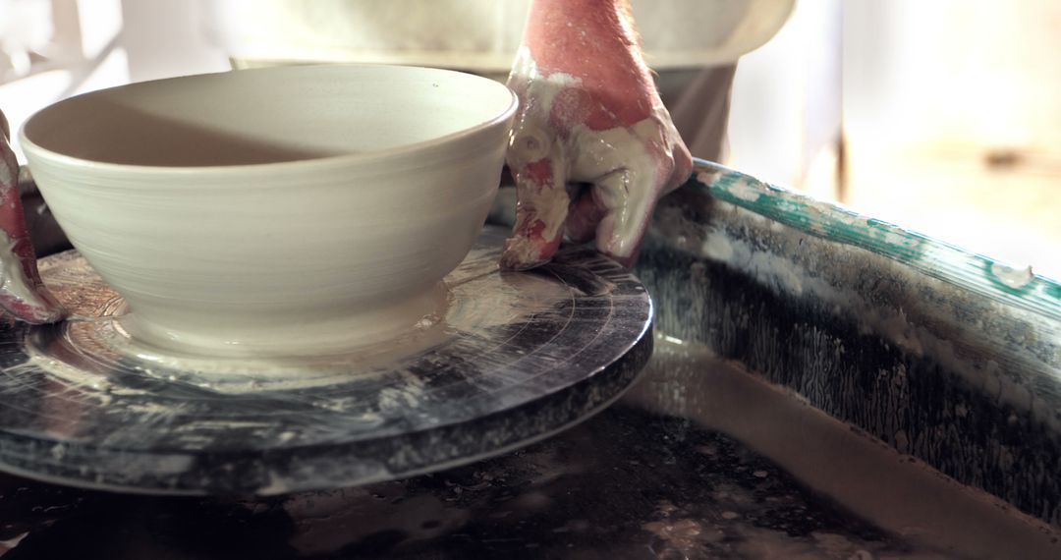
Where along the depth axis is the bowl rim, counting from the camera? roughly 773 mm
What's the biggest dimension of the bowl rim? roughly 250 mm
